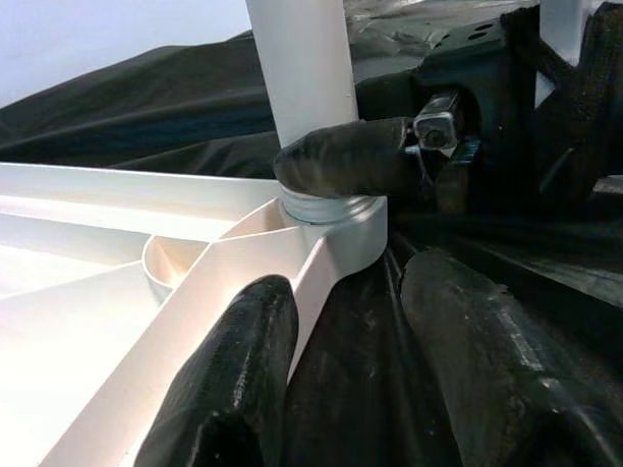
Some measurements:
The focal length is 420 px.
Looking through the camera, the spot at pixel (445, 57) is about 11.9 cm away.
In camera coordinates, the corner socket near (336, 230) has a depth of 17.1 cm.
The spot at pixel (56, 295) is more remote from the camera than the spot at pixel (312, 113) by 3.1 cm.
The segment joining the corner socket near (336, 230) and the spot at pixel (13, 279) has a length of 18.7 cm.
